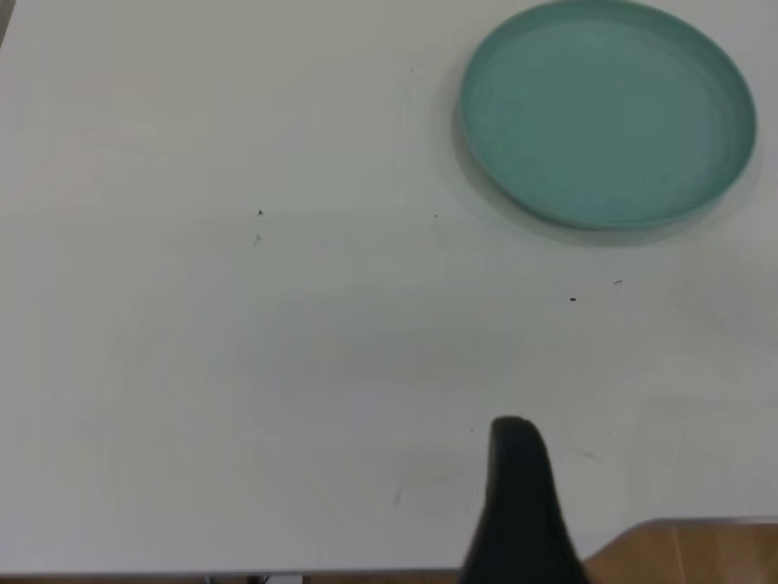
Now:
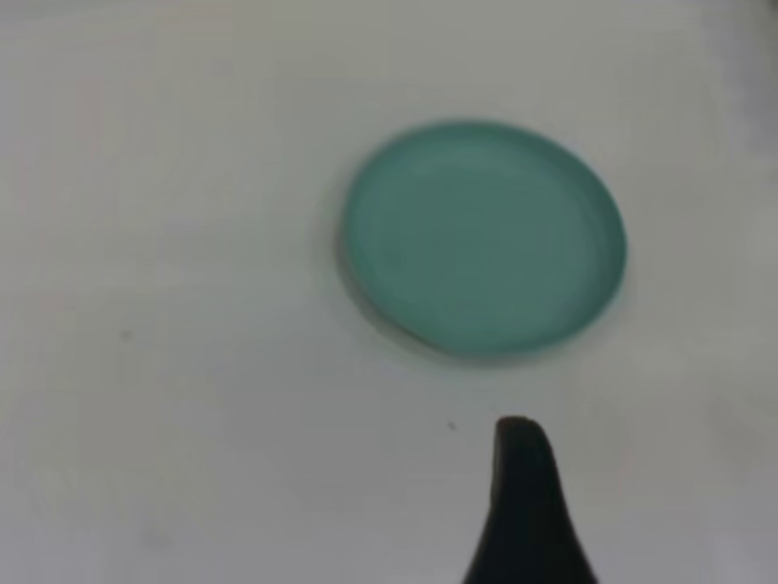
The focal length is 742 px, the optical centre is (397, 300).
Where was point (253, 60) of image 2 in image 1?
out of view
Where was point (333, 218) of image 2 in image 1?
[455, 109]
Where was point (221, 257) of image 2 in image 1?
[349, 147]
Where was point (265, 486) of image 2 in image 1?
[395, 350]
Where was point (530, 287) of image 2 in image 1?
[657, 169]
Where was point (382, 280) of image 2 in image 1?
[504, 165]
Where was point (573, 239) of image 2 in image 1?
[703, 120]
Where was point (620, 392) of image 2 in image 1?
[754, 269]
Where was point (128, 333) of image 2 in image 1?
[267, 216]
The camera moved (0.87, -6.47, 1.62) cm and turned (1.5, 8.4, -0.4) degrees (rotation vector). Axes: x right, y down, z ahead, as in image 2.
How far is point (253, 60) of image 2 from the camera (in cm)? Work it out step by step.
Same point in image 1: out of view, so can't triangulate
Depth by eye ≈ 57.4 cm
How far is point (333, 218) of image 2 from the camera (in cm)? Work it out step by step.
Same point in image 1: (455, 109)
Lens distortion: small
Without the rotation = (455, 109) rotated by (-1.5, -8.4, 0.4) degrees = (347, 130)
Parallax in y = 130 - 218 = -88 px
Pixels from centre = 130 - 300 = -170 px
Depth = (focal length × move down - pixels from centre × move ahead) / parallax = (742 × (-6.47) - (-170) × 1.62) / (-88) = (-4800.74 - (-275.4)) / (-88) = -4525.34 / (-88) = 51.4 cm
